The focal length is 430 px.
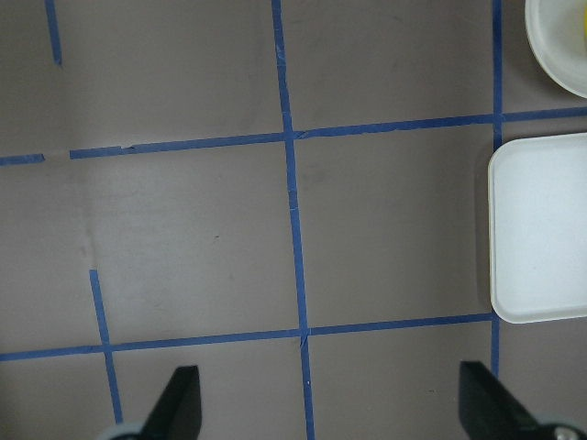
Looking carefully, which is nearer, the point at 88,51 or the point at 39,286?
the point at 88,51

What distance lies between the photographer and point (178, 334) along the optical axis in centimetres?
52.9

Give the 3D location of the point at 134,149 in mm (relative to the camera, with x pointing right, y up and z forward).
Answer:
(-184, 80, 486)

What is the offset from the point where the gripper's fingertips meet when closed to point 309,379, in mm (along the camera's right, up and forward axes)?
(6, -146, 382)

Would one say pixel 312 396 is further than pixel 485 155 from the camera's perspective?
Yes

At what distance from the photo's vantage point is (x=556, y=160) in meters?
0.491

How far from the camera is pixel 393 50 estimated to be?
469 mm

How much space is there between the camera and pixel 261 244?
509 mm

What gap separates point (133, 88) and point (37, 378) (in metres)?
0.383

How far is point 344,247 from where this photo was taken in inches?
20.09

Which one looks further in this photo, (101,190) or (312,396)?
(312,396)

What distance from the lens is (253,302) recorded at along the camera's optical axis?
1.713 ft

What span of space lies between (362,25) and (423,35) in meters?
0.067

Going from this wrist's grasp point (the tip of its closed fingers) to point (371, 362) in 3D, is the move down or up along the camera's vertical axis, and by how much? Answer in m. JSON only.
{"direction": "down", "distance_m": 0.122}

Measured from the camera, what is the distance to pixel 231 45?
1.530 feet

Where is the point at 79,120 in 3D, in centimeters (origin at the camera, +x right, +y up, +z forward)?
(-24.3, 11.2, 47.8)

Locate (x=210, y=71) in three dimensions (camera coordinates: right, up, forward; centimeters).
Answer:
(-9.4, 16.5, 47.1)

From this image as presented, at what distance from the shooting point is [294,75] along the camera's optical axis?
18.63 inches

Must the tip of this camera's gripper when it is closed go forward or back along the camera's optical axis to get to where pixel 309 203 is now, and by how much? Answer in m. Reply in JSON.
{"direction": "forward", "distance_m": 0.340}

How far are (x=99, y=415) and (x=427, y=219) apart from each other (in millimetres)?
484

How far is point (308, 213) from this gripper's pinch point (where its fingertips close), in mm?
348

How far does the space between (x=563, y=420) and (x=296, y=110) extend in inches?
20.75

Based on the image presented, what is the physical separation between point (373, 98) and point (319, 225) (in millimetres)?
156

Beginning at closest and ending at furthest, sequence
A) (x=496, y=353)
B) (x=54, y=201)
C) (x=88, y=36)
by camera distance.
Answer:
(x=88, y=36) < (x=54, y=201) < (x=496, y=353)

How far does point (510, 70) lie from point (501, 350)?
0.338 metres

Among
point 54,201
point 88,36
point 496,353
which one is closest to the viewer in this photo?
point 88,36

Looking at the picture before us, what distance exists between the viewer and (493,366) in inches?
21.29
